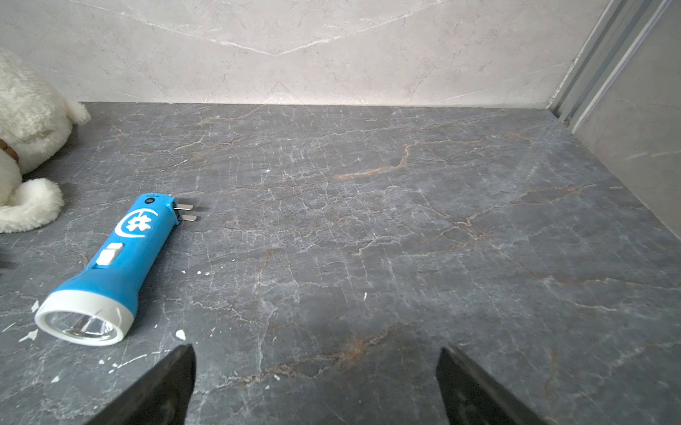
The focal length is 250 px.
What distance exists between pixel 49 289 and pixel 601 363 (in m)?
0.397

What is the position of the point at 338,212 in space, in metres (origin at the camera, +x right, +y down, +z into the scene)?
(-0.004, 0.000, 0.244)

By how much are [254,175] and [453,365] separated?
25.0 centimetres

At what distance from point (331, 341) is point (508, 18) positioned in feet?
1.395

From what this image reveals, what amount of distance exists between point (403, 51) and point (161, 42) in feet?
1.234

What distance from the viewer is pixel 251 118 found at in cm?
36.2

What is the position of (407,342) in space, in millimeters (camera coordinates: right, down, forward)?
(43, 80, 170)

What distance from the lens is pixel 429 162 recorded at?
29.7 centimetres

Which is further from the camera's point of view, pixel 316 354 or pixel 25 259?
pixel 25 259

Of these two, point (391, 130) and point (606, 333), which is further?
point (391, 130)

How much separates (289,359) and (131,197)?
238mm

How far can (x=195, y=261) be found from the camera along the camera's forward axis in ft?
0.672

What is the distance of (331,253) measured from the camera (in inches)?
8.39

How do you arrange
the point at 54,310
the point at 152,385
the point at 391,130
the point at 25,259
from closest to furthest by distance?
the point at 152,385 → the point at 54,310 → the point at 25,259 → the point at 391,130

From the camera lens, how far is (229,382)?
0.150m

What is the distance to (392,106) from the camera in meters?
0.384

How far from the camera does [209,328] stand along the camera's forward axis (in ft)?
0.559

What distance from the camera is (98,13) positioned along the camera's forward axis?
35.3 centimetres

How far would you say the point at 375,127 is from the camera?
34.5 cm

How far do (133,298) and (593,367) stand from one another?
0.971 feet

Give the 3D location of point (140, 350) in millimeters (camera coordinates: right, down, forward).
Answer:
(-136, 87, 160)

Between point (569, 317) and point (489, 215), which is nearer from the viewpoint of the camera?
point (569, 317)

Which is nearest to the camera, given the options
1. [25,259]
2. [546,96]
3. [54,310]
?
[54,310]
